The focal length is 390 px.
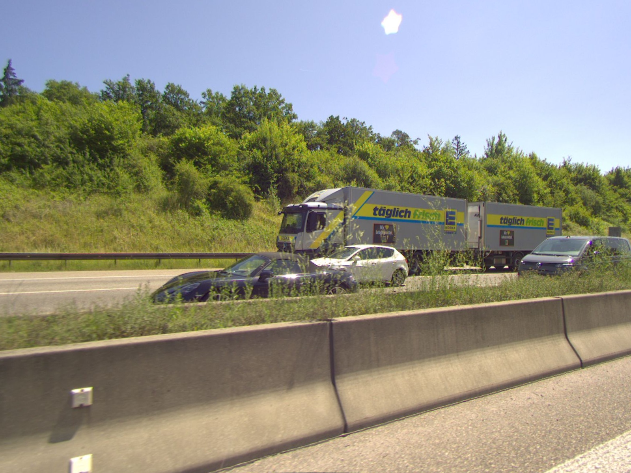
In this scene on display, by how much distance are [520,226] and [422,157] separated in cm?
2889

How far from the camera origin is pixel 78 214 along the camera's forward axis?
73.6 feet

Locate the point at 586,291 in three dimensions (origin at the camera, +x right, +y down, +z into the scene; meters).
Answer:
(3.79, 0.75, 5.41)

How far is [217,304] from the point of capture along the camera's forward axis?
4.06 meters

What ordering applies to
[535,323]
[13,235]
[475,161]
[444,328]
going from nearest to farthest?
[444,328] < [535,323] < [13,235] < [475,161]

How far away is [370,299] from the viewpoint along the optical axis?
12.4ft

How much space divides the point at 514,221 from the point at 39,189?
28.0 metres

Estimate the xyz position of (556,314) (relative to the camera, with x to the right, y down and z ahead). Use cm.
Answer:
(307, 95, 494)

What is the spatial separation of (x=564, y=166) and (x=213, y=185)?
66765 millimetres

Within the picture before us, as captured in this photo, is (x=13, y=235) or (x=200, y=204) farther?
(x=200, y=204)

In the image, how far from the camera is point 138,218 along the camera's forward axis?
78.3ft

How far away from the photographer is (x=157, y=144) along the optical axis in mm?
31736

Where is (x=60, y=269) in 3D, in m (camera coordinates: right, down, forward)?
(-10.53, 1.32, 16.08)

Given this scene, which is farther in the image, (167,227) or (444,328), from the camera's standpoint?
(167,227)

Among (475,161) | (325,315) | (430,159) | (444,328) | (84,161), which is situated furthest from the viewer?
(475,161)

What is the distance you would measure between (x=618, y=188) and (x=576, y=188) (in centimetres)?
1463

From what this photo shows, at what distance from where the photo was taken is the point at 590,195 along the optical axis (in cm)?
6354

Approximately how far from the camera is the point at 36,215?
71.1 feet

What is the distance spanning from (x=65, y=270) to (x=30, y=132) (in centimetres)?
1497

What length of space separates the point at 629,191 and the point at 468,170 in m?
50.3

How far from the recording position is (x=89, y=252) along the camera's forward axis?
58.4ft

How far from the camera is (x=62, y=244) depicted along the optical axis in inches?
797

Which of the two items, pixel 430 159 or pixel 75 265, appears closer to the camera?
pixel 75 265
